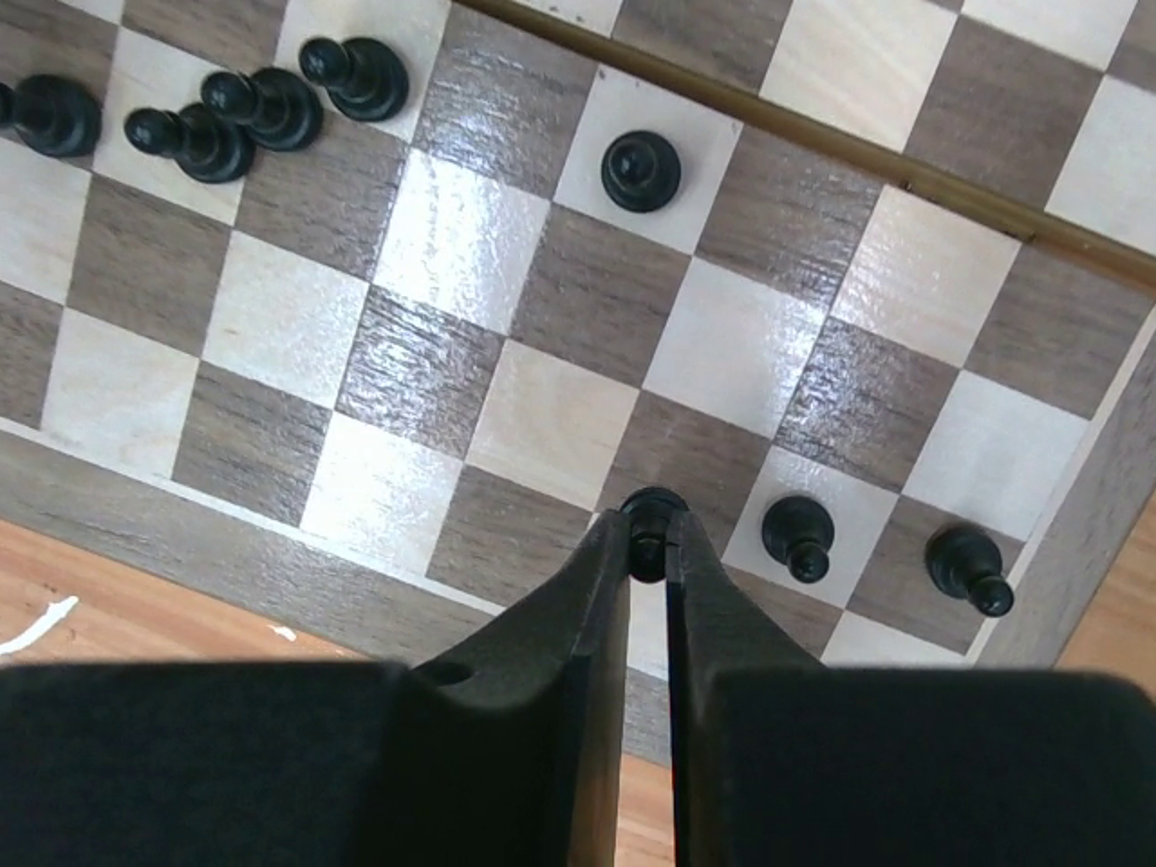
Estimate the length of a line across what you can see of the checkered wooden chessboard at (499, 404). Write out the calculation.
Physical size ~ 12.0 cm
Opposite edges: (421, 590), (635, 81)
Apparent size = sqrt((635 - 421)**2 + (590 - 81)**2) = 552 px
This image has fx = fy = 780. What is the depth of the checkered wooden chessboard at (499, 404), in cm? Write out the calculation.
Distance from the camera = focal length * physical size / apparent size = 780 * 12.0 / 552 = 17.0 cm
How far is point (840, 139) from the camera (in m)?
0.155
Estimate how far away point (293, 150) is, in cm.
15.5
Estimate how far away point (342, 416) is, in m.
0.170
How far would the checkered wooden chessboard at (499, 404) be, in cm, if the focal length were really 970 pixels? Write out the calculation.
Distance from the camera = focal length * physical size / apparent size = 970 * 12.0 / 552 = 21.1 cm
